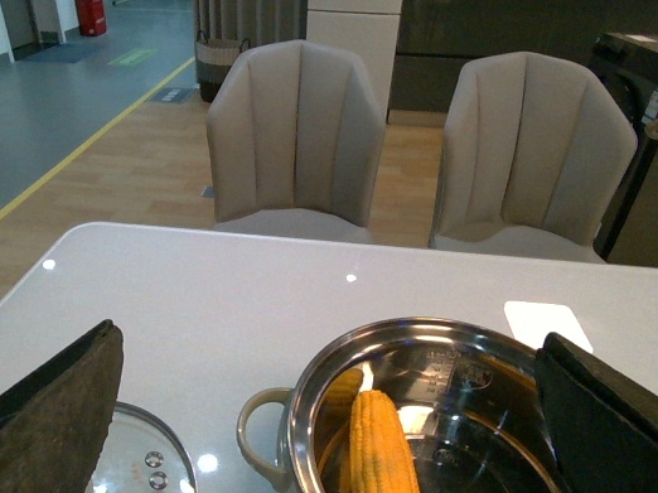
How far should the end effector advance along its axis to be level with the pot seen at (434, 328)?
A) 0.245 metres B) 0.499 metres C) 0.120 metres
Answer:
A
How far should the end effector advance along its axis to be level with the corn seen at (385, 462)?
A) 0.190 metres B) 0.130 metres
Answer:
B
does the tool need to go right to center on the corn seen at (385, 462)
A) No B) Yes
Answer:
B
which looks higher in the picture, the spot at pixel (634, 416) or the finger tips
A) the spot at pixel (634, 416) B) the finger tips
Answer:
B
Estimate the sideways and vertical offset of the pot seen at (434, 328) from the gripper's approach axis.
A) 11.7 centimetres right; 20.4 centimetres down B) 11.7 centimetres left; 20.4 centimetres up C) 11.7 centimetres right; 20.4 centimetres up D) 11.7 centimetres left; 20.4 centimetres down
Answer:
A
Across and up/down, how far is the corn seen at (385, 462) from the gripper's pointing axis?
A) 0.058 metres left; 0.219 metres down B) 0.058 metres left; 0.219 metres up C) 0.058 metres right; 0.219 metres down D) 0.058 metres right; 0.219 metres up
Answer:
C
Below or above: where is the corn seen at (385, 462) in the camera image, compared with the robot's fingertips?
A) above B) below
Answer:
B
